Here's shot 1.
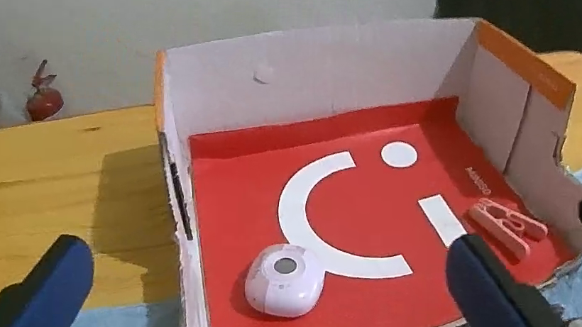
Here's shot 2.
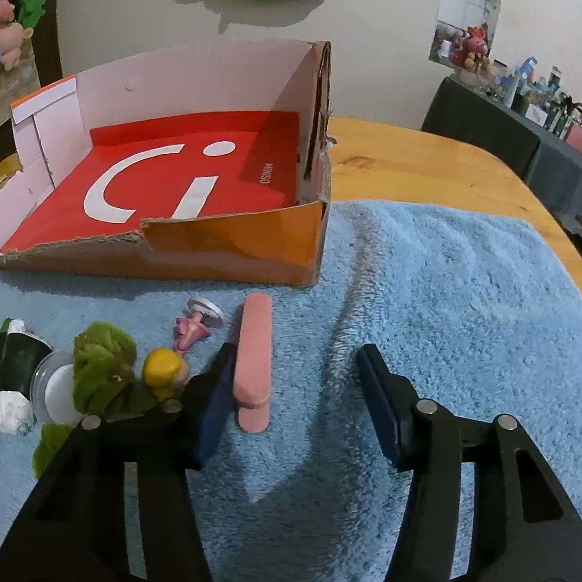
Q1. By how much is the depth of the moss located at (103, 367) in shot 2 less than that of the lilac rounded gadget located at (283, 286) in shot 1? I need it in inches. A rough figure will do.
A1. 6 in

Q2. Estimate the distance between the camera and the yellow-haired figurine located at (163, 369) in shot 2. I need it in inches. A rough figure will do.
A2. approx. 4 in

